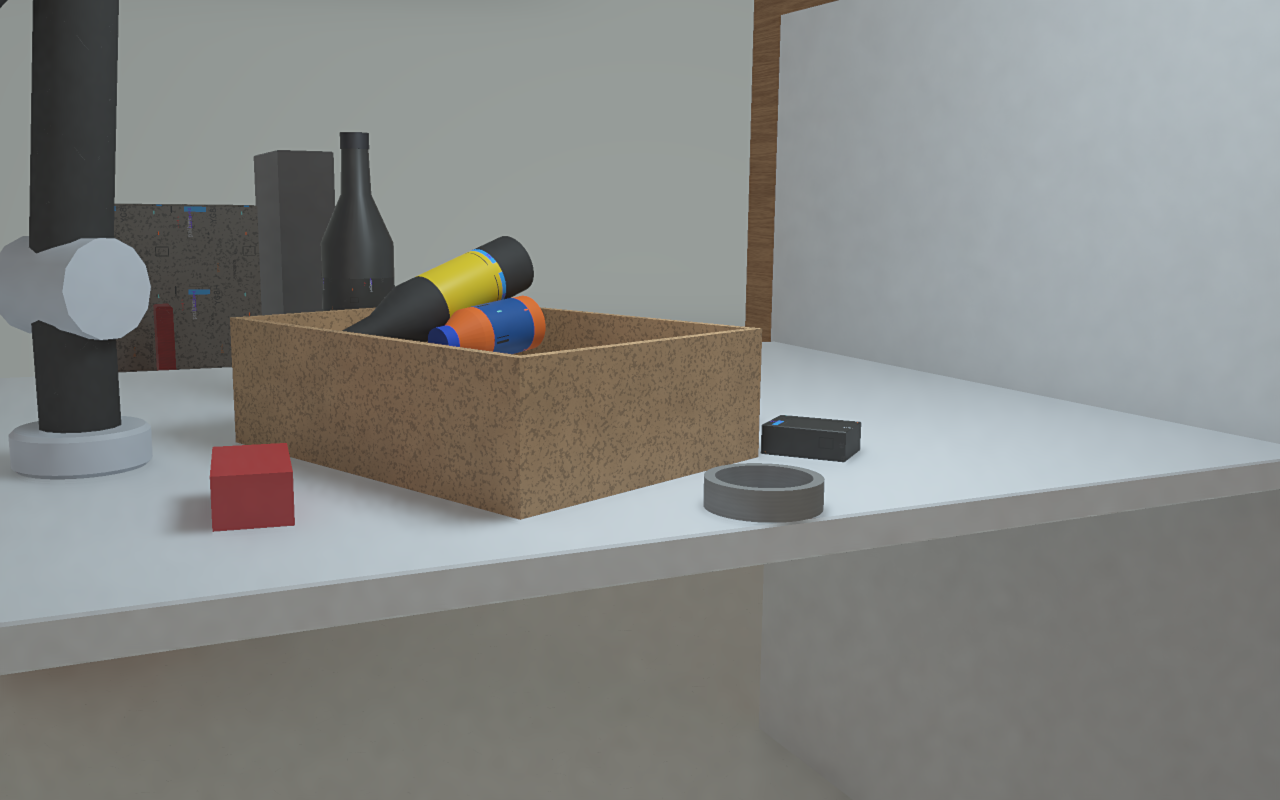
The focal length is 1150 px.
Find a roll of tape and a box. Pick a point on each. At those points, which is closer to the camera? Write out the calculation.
Roll of tape: at (763, 499), depth ≈ 84.6 cm
Box: at (811, 438), depth ≈ 106.1 cm
Depths: 84.6 < 106.1
Answer: roll of tape
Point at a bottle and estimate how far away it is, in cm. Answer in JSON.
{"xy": [494, 327], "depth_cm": 107.8}
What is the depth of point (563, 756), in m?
2.003
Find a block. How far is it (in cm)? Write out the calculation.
Position in the image: (251, 487)
Edges: (210, 489), (293, 485)
Size in pixels = √((293 − 210)² + (489 − 485)²) = 83 px
Real size ≈ 5.5 cm
Distance from the camera = focal length × real size ÷ size in pixels = 1150 × 5.5 ÷ 83 = 76.2 cm
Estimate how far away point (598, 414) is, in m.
0.898
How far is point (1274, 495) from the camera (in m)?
1.170
